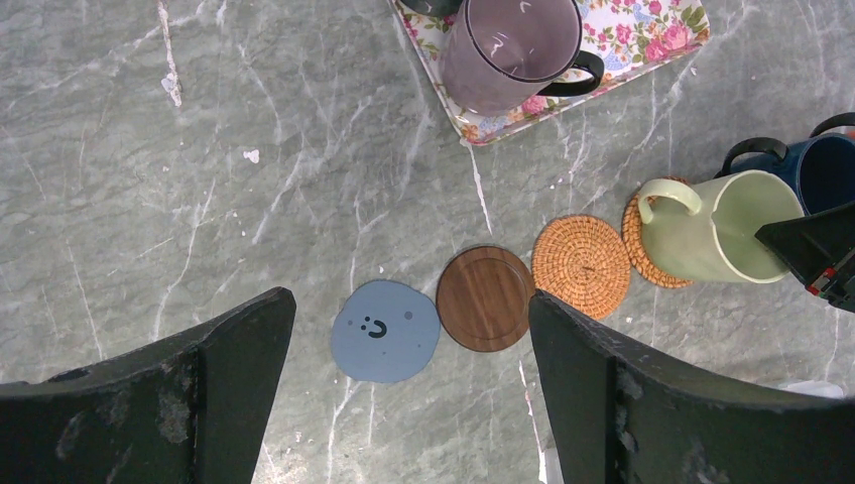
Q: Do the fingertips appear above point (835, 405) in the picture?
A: Yes.
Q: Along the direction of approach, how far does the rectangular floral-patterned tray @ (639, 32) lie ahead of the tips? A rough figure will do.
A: 14 inches.
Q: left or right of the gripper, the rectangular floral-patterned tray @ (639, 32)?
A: Right.
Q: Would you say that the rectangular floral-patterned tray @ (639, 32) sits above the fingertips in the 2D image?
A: Yes.
